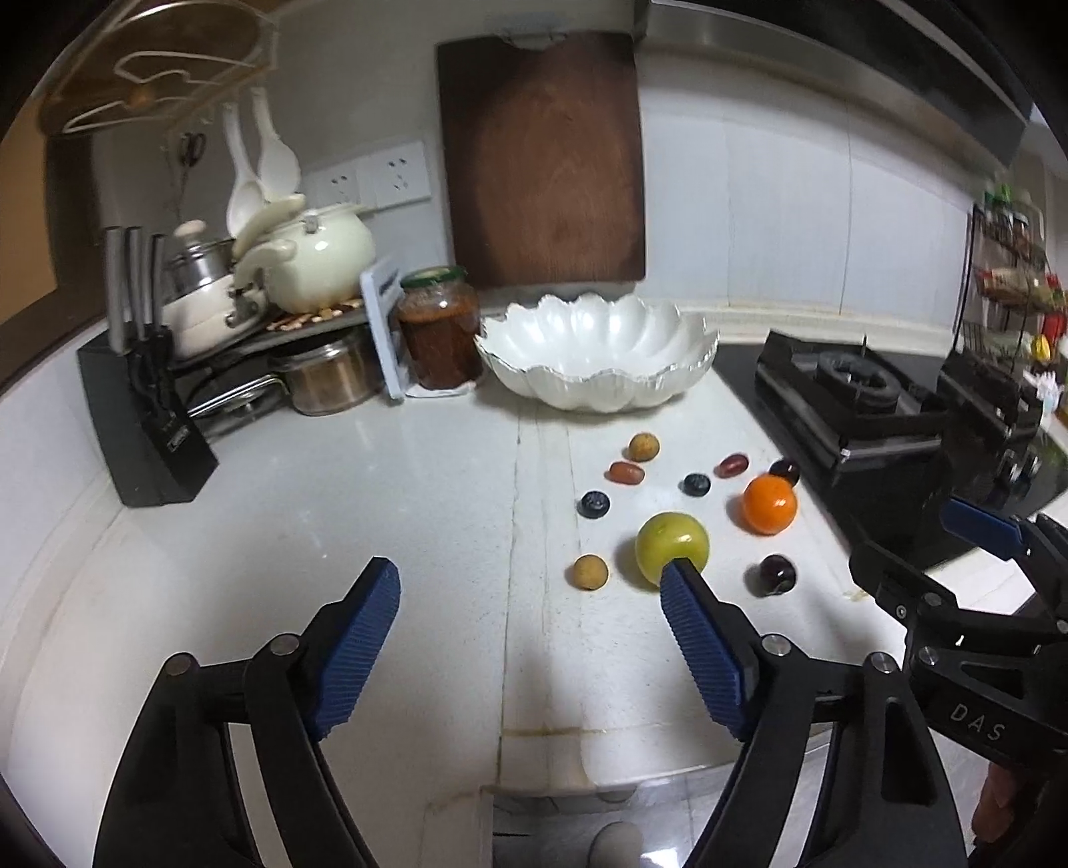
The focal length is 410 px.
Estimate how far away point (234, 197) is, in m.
0.370
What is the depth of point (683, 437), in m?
0.385
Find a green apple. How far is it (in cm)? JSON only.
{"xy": [669, 535], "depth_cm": 23.2}
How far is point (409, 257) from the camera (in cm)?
54.7
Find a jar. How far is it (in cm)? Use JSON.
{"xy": [439, 318], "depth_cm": 44.4}
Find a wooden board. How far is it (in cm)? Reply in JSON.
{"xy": [539, 131], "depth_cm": 41.6}
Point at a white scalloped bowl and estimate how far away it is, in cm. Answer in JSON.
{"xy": [595, 354], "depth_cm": 54.5}
